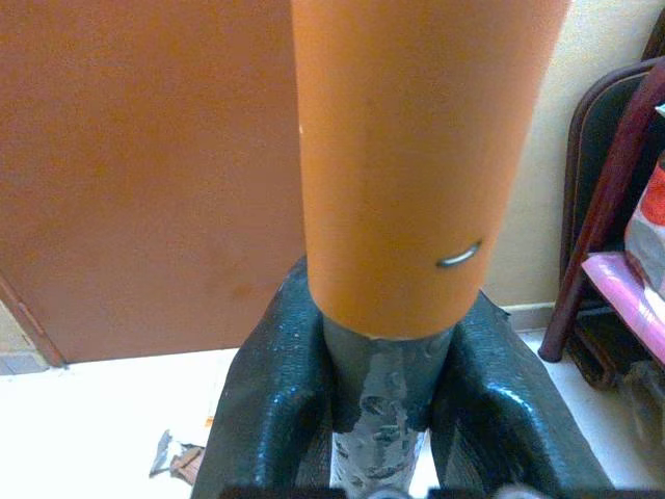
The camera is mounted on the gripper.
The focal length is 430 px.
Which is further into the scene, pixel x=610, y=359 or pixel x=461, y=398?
pixel x=610, y=359
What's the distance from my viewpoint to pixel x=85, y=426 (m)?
0.927 metres
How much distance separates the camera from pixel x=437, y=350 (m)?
0.064 metres
